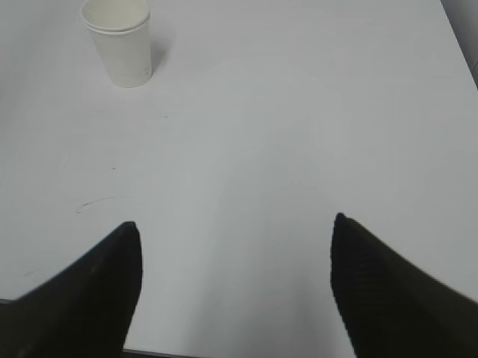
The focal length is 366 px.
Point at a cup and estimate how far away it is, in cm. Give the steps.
Location: (119, 41)
Endpoints: (95, 43), (149, 42)
Size in pixels = sqrt((149 - 95)**2 + (43 - 42)**2) = 54 px
Actual size ~ 6.0 cm
Distance from the camera = focal length * actual size / size in pixels = 366 * 6.0 / 54 = 40.7 cm
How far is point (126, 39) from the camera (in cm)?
40.2
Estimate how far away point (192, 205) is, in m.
0.361
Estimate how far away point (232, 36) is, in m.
0.532
